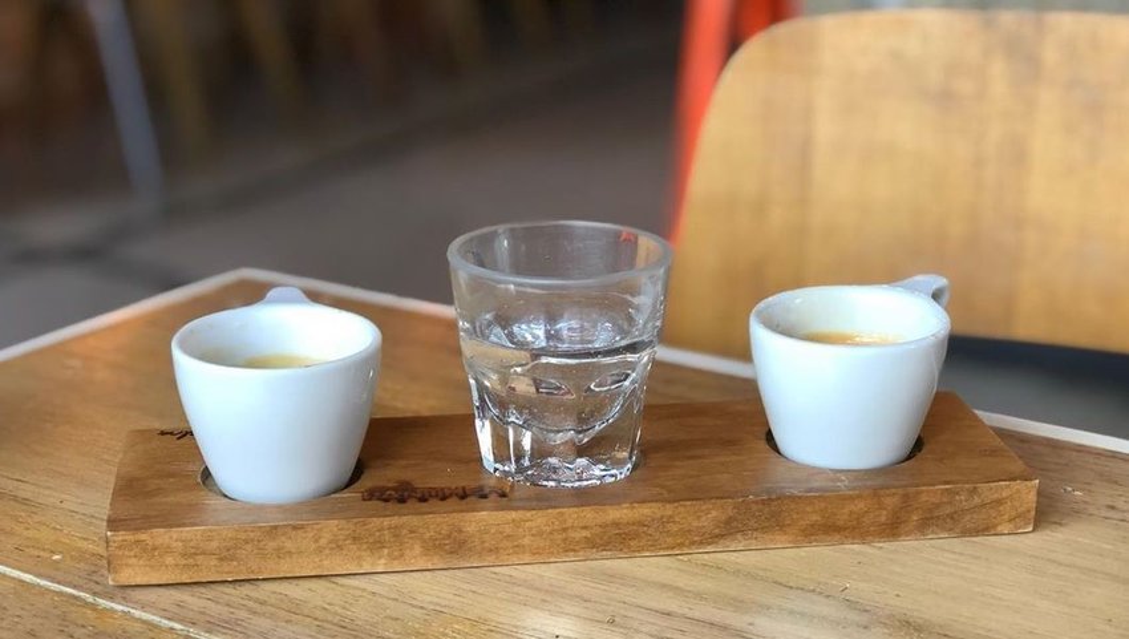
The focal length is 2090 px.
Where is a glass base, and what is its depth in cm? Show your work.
Location: (561, 452)
Opposite edges: (481, 452), (638, 449)
Size in pixels = sqrt((638 - 481)^2 + (452 - 449)^2) = 157 px
True size ≈ 5.2 cm
Distance from the camera = focal length * true size / size in pixels = 2090 * 5.2 / 157 = 69.2 cm
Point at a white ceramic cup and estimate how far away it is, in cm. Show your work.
Location: (279, 403)
Opposite edges: (276, 288), (279, 501)
Size in pixels = sqrt((279 - 276)^2 + (501 - 288)^2) = 213 px
True size ≈ 6.8 cm
Distance from the camera = focal length * true size / size in pixels = 2090 * 6.8 / 213 = 66.7 cm
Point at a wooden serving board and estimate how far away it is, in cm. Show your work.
Location: (545, 526)
Opposite edges: (106, 526), (1036, 480)
Size in pixels = sqrt((1036 - 106)^2 + (526 - 480)^2) = 931 px
True size ≈ 30.0 cm
Distance from the camera = focal length * true size / size in pixels = 2090 * 30.0 / 931 = 67.3 cm
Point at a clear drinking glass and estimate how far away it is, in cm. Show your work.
Location: (559, 344)
Opposite edges: (557, 485), (559, 222)
Size in pixels = sqrt((559 - 557)^2 + (485 - 222)^2) = 263 px
True size ≈ 8.7 cm
Distance from the camera = focal length * true size / size in pixels = 2090 * 8.7 / 263 = 69.1 cm
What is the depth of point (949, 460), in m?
0.704
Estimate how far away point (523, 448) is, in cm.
69.3
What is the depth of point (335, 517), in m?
0.657
